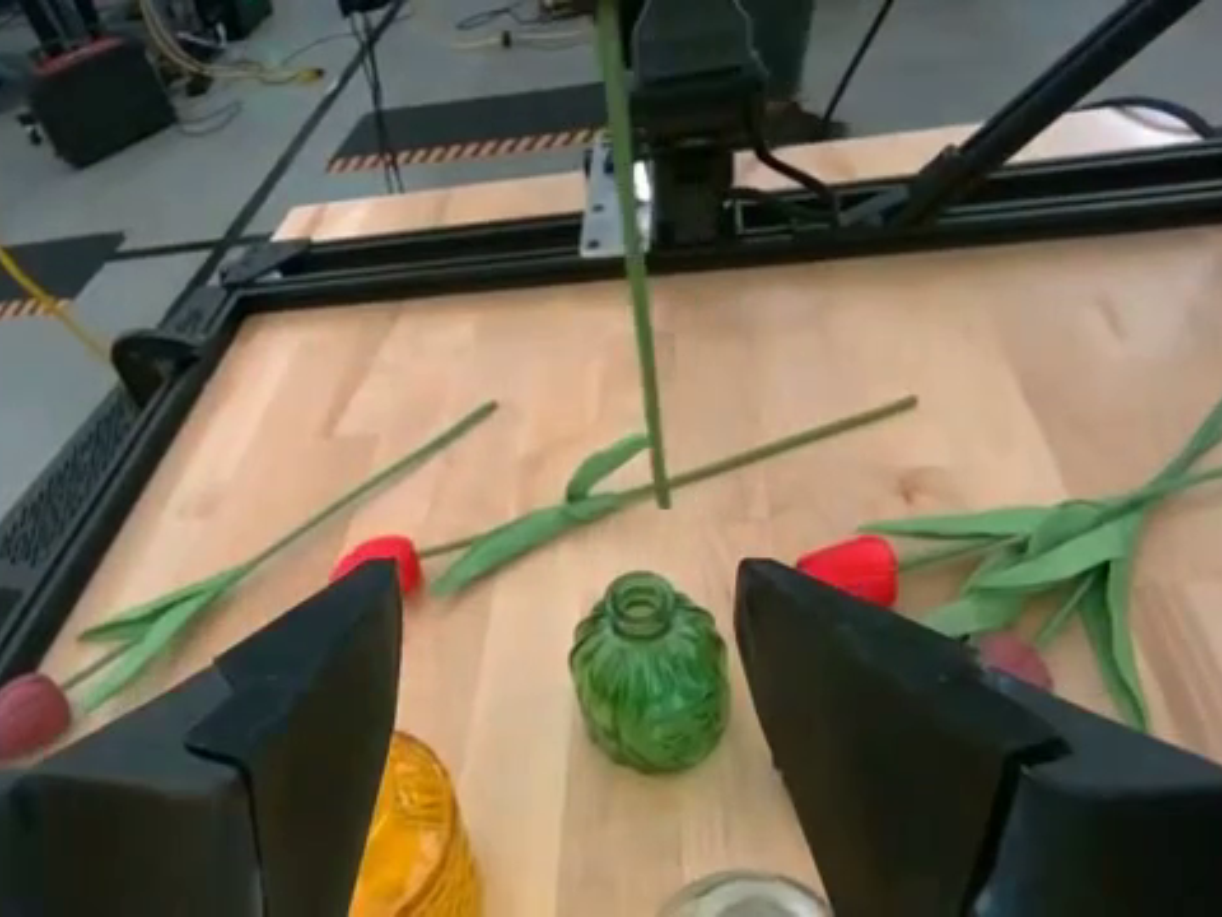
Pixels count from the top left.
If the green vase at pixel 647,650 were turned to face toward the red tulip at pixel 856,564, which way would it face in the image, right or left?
right
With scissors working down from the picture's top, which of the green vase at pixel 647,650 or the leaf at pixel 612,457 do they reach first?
the leaf
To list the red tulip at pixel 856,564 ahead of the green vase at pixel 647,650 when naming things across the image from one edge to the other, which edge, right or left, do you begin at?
right
